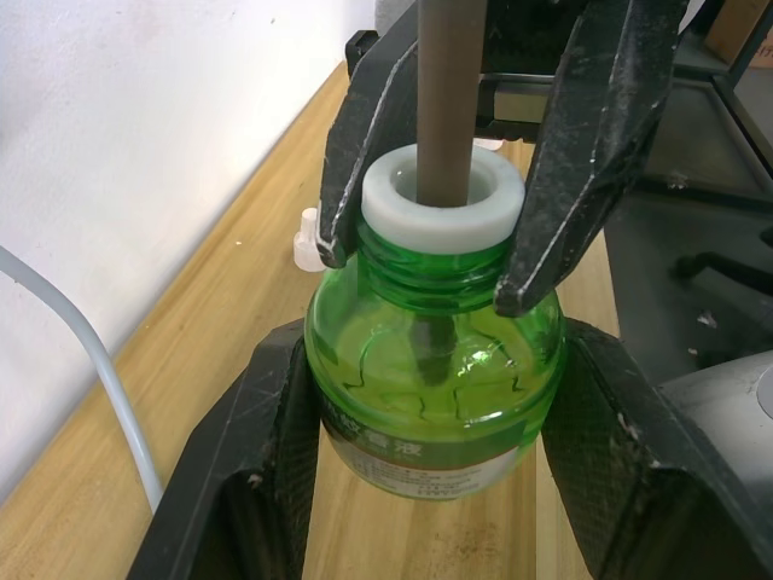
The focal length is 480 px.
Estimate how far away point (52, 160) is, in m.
0.214
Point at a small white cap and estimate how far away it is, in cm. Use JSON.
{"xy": [304, 247], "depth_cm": 33.6}
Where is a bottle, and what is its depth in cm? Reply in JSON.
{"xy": [436, 386], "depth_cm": 6.6}
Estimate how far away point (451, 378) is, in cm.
6.6
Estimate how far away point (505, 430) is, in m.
0.069
